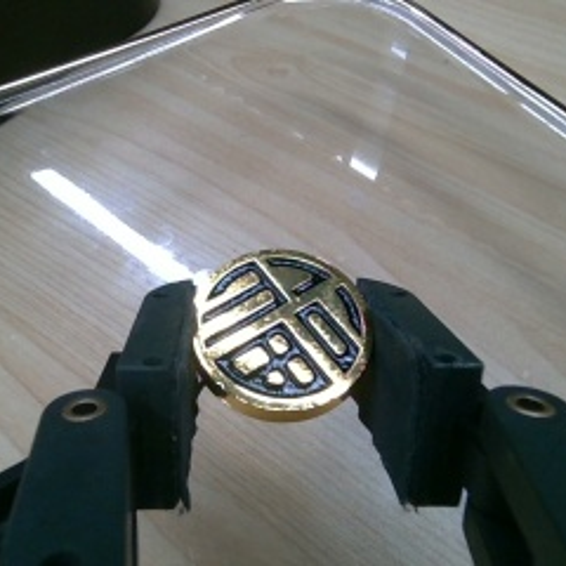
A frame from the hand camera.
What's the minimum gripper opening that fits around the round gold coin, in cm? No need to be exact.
3
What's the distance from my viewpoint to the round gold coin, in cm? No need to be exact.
8
